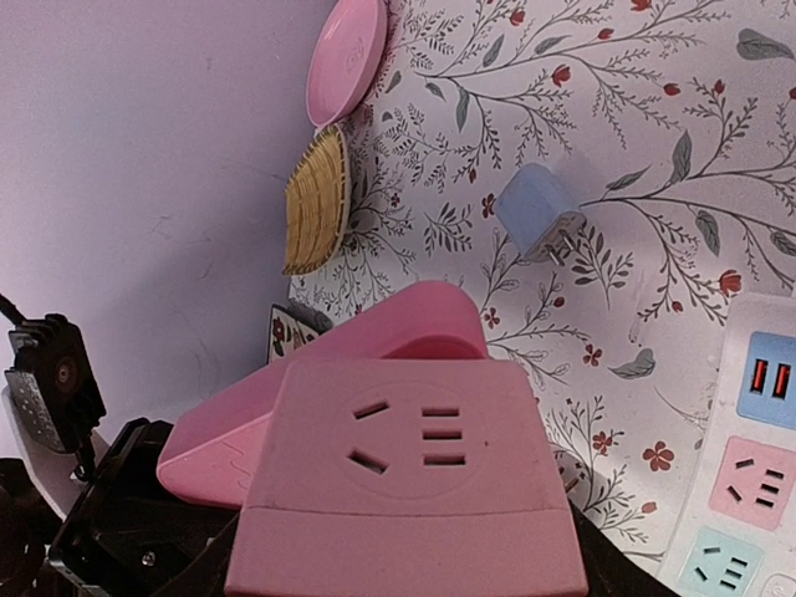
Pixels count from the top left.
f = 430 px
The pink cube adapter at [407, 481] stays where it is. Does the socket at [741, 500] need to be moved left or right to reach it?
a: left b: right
a: left
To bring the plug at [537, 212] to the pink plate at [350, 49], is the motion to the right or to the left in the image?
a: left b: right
a: left
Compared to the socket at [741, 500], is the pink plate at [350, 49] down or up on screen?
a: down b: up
b: up
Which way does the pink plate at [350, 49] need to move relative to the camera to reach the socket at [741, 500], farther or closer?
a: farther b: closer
b: closer
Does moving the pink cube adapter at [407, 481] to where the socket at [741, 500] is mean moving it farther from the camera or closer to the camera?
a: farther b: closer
a: farther
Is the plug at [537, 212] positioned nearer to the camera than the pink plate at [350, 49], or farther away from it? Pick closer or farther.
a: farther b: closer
b: closer
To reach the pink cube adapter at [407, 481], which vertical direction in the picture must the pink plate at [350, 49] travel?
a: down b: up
a: down
